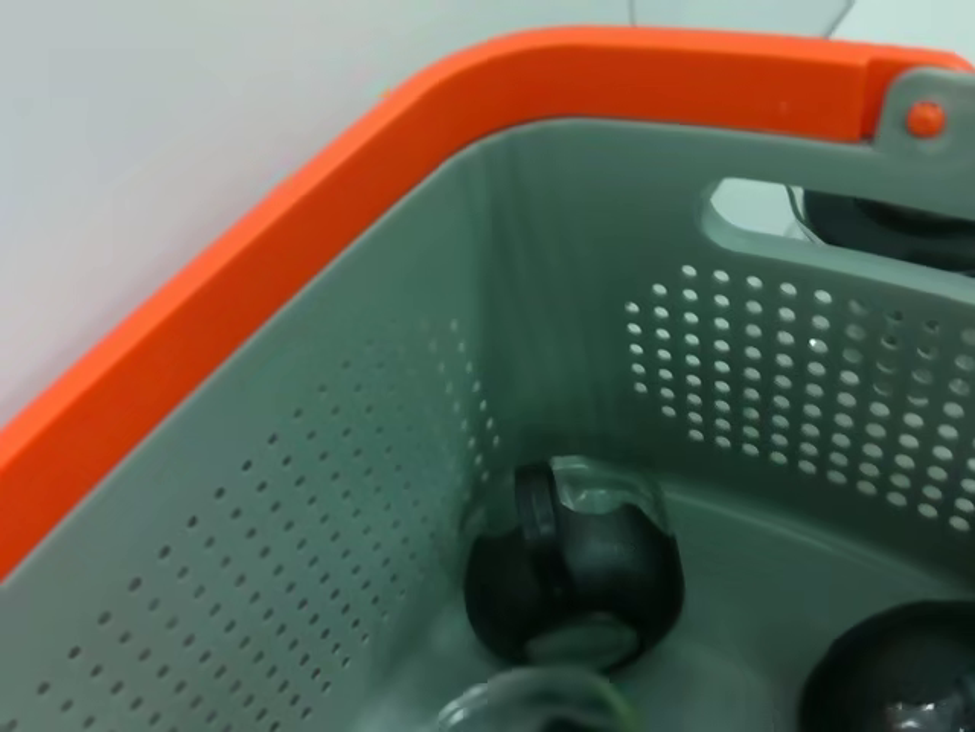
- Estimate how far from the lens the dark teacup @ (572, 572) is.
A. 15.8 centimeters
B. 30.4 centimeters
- B. 30.4 centimeters
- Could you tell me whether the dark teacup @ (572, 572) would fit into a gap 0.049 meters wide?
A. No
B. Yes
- A. No
